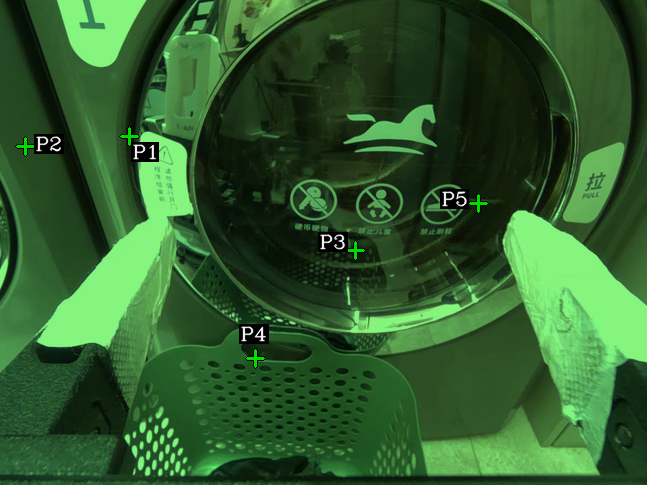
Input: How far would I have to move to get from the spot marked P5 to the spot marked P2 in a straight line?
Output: Approx. 0.511 meters
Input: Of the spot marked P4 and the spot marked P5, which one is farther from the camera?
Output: The spot marked P4
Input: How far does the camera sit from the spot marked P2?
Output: Approx. 0.471 meters
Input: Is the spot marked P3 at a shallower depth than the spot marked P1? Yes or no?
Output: No
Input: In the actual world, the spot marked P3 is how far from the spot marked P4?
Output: Approx. 0.233 meters
